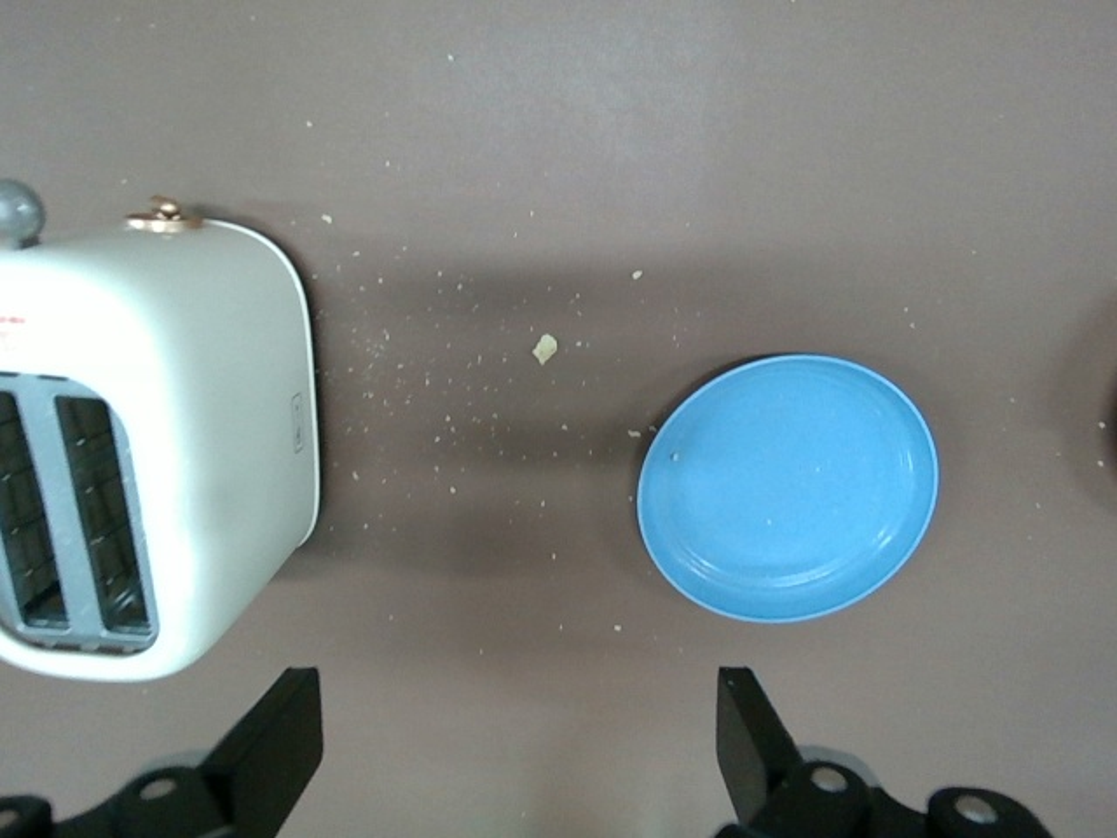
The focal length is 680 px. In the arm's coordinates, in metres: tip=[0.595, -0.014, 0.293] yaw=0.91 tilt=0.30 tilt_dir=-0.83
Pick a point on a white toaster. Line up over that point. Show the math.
White toaster: at (161, 432)
Going straight down, the gripper lands at: (569, 348)
Offset right in the image ≈ -0.176 m
Offset up in the image ≈ 0.008 m (measured parallel to the ground, though from here the point appears below the landing spot)
Image right, in the arm's axes = (cos(yaw), sin(yaw)) = (cos(0.91), sin(0.91)) = (0.614, 0.790)
Image up, in the arm's axes = (-sin(yaw), cos(yaw)) = (-0.790, 0.614)
Move = offset right × image right + offset up × image up = -0.176 × (0.614, 0.790) + 0.008 × (-0.790, 0.614) = (-0.114, -0.134) m
New position = tip + move = (0.595, -0.014) + (-0.114, -0.134) = (0.481, -0.148) m
Length of the move = √((-0.114)² + (-0.134)²) = 0.176 m
Lined up before the move (within 0.02 m)? 0.176 ≥ 0.02, so no
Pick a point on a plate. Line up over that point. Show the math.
Plate: at (789, 480)
Going straight down, the gripper lands at: (569, 348)
Offset right in the image ≈ 0.149 m
Offset up in the image ≈ -0.093 m
Image right, in the arm's axes = (cos(yaw), sin(yaw)) = (cos(0.91), sin(0.91)) = (0.614, 0.790)
Image up, in the arm's axes = (-sin(yaw), cos(yaw)) = (-0.790, 0.614)
Move = offset right × image right + offset up × image up = 0.149 × (0.614, 0.790) + (-0.093) × (-0.790, 0.614) = (0.165, 0.061) m
New position = tip + move = (0.595, -0.014) + (0.165, 0.061) = (0.760, 0.047) m
Length of the move = √(0.165² + 0.061²) = 0.176 m
Lined up before the move (within 0.02 m)? 0.176 ≥ 0.02, so no
